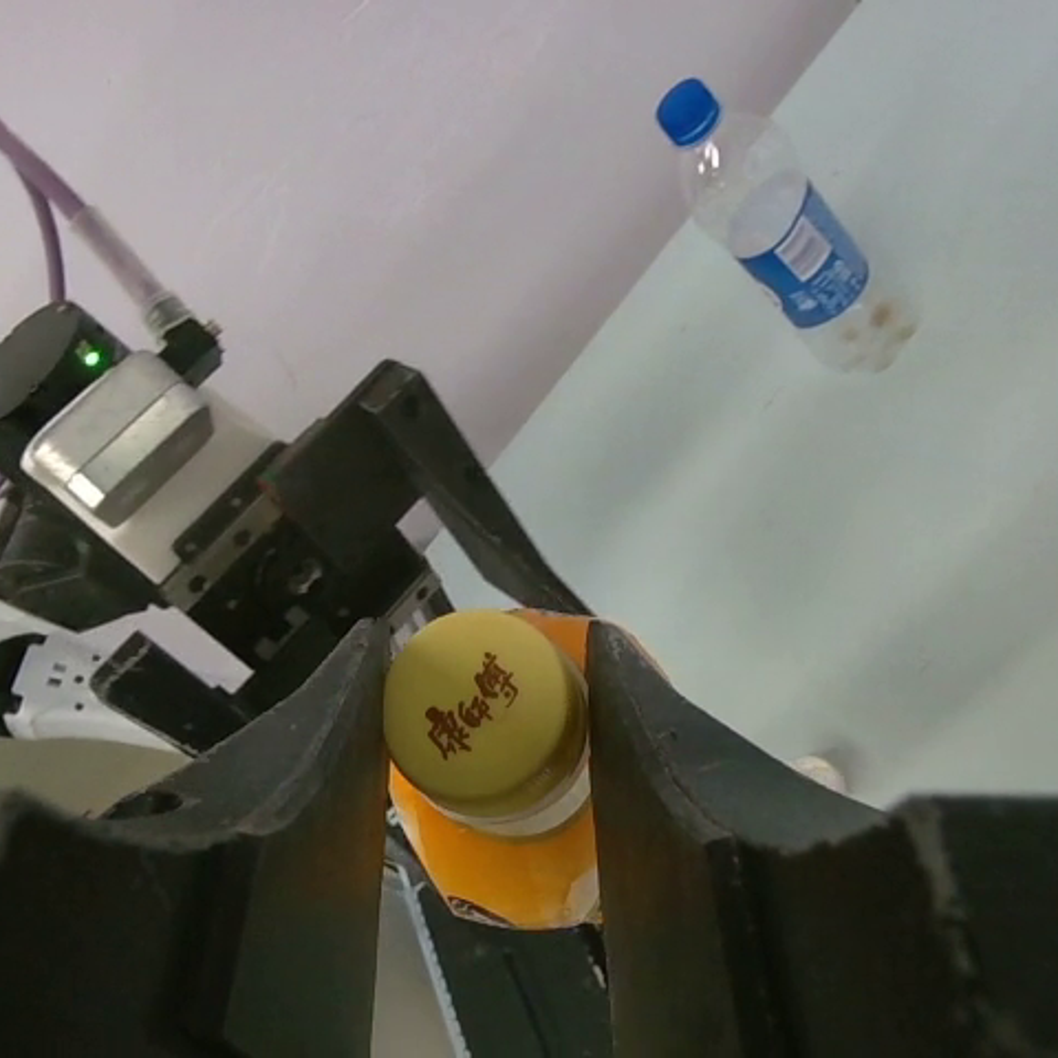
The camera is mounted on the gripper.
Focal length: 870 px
**Question:** In a left-right flipped copy of this picture, which side would the bottle @ (752,199) be on relative to the yellow-orange cap @ (483,699), left or right?
**Answer:** Left.

**Question:** In a left-right flipped copy of this picture, which side would the yellow-orange cap @ (483,699) be on relative to the bottle @ (752,199), right or left?
**Answer:** Right.

**Question:** If this were one lens of a stereo pair, which would show the larger disparity between left and right images: the bottle @ (752,199) or the yellow-orange cap @ (483,699)?
**Answer:** The yellow-orange cap.

**Question:** If the robot must push one through a tight opening, which is the riskier choice, the bottle @ (752,199) or the yellow-orange cap @ (483,699)?
**Answer:** The bottle.

**Question:** Suppose a sound pulse were emitted from the camera. Which would it hit sooner, the yellow-orange cap @ (483,699) or the bottle @ (752,199)?
**Answer:** The yellow-orange cap.

